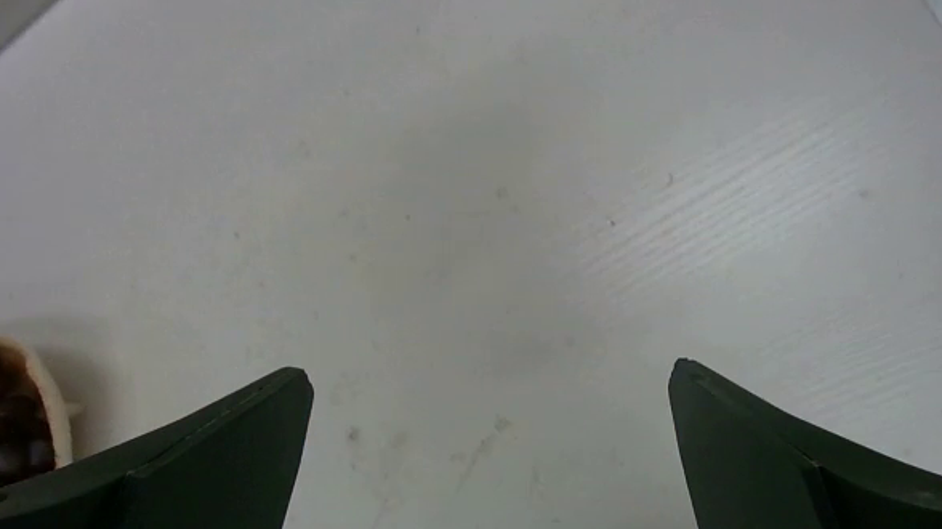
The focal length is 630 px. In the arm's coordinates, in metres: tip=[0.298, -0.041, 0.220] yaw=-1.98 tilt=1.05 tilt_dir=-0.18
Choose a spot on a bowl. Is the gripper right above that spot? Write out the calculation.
Bowl: at (50, 406)
Spot straight below the gripper: (641, 380)
Offset right in the picture ~ -0.397 m
Offset up in the picture ~ -0.014 m
Picture right, in the arm's axes = (cos(yaw), sin(yaw)) = (cos(-1.98), sin(-1.98)) = (-0.398, -0.917)
Picture up, in the arm's axes = (-sin(yaw), cos(yaw)) = (0.917, -0.398)
Move = offset right * picture right + offset up * picture up = -0.397 * (-0.398, -0.917) + (-0.014) * (0.917, -0.398) = (0.145, 0.370) m
Target = tip + move = (0.298, -0.041) + (0.145, 0.370) = (0.443, 0.329) m
Length of the move = sqrt(0.145**2 + 0.370**2) = 0.397 m
Lined up (within 0.02 m)? 0.397 >= 0.02, so no
